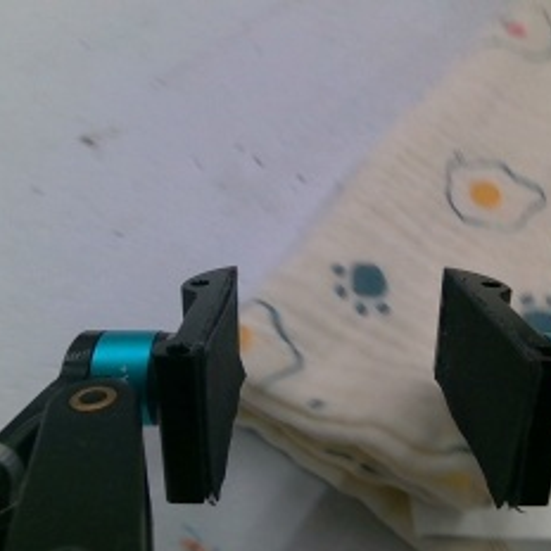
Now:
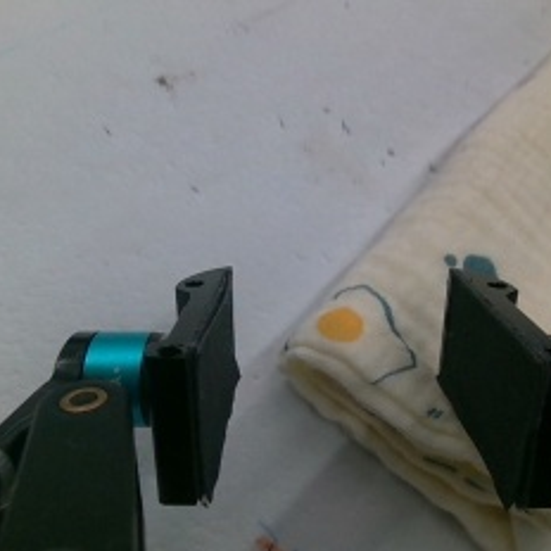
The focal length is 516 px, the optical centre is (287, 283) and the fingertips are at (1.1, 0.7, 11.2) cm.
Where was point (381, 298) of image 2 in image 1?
[271, 308]
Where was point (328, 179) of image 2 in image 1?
[242, 210]
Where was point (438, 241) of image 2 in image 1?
[326, 253]
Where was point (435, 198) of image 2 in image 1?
[328, 215]
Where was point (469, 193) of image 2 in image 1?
[357, 208]
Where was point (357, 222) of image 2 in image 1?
[269, 245]
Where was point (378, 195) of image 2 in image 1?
[290, 219]
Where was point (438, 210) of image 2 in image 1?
[328, 226]
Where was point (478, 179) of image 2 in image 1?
[365, 195]
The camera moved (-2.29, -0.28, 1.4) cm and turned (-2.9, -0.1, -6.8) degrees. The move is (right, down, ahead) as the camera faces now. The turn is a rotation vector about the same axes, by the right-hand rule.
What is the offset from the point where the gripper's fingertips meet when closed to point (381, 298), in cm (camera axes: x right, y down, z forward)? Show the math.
Same point in image 1: (271, 308)
Lens distortion: small
With the camera's turn undone = (271, 308) rotated by (2.9, 0.1, 6.8) degrees = (271, 280)
Shift in x = 271 − 381 = -110 px
Pixels from centre = 271 − 287 = -16 px
Depth = (focal length × move right − pixels from centre × move ahead) ÷ shift = (516 × (-2.29) − (-16) × 1.4) ÷ (-110) = (-1181.64 − (-22.4)) ÷ (-110) = -1159.24 ÷ (-110) = 10.5 cm
Right of the camera = (x − centre x) × depth ÷ focal length = (381 − 287) × 10.5 ÷ 516 = 1.9 cm
Down from the camera = (y − centre y) × depth ÷ focal length = (298 − 283) × 10.5 ÷ 516 = 0.3 cm
Offset = (right, down, depth) − fingertips = (1.9, 0.3, 10.5) − (1.1, 0.7, 11.2) = (0.8, -0.4, -0.7) cm
Between the fingers? yes
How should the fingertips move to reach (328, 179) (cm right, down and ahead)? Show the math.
Same point in image 1: (242, 210)
Lens distortion: small
With the camera's turn undone = (242, 210) rotated by (2.9, 0.1, 6.8) degrees = (253, 178)
Shift in x = 253 − 328 = -75 px
Pixels from centre = 253 − 287 = -34 px
Depth = (focal length × move right − pixels from centre × move ahead) ÷ shift = (516 × (-2.29) − (-34) × 1.4) ÷ (-75) = (-1181.64 − (-47.6)) ÷ (-75) = -1134.04 ÷ (-75) = 15.1 cm
Right of the camera = (x − centre x) × depth ÷ focal length = (328 − 287) × 15.1 ÷ 516 = 1.2 cm
Down from the camera = (y − centre y) × depth ÷ focal length = (179 − 283) × 15.1 ÷ 516 = -3.0 cm
Offset = (right, down, depth) − fingertips = (1.2, -3.0, 15.1) − (1.1, 0.7, 11.2) = (0.1, -3.7, 3.9) cm
Between the fingers? no
